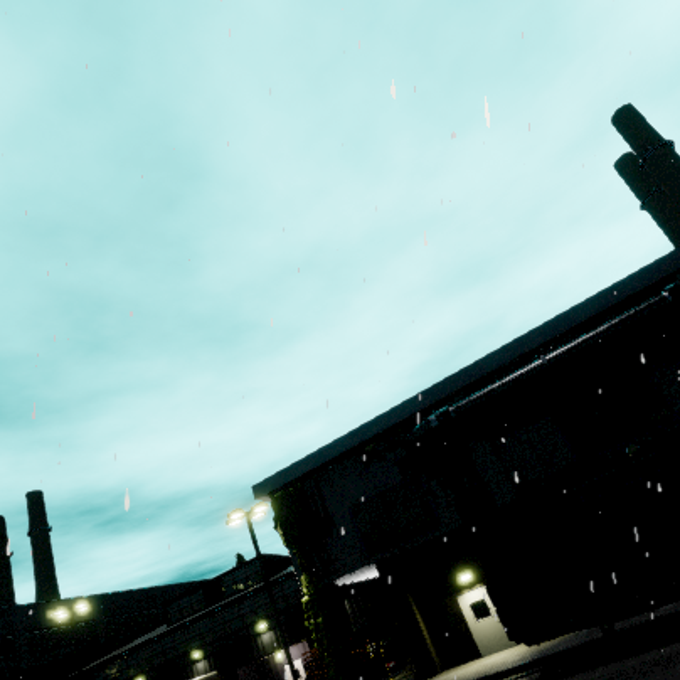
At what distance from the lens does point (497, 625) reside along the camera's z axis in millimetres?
20432

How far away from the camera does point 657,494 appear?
526 inches

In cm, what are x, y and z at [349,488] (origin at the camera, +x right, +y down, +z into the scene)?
(45, 732, 2512)

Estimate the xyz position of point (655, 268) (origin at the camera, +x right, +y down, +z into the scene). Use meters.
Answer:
(11.91, -2.49, 20.75)

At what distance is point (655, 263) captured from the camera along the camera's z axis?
68.3ft

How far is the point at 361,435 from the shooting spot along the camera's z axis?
80.1 feet

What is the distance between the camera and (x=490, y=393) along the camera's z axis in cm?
2163

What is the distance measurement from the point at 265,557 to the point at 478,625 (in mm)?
23076

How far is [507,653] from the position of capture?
18780mm

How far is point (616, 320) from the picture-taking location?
20.3 meters

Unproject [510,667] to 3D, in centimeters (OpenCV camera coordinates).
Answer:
(527, 1019, 1569)

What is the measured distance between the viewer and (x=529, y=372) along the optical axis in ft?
69.4

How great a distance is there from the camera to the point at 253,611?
117 ft
